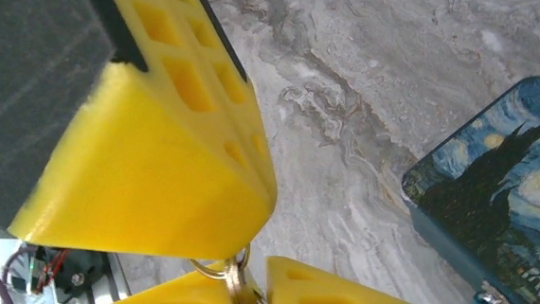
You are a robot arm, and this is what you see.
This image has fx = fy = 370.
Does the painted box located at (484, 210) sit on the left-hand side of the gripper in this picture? No.
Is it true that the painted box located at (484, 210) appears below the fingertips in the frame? No.
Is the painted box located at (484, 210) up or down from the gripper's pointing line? Down.
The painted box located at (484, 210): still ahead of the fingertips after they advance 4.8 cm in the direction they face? Yes.
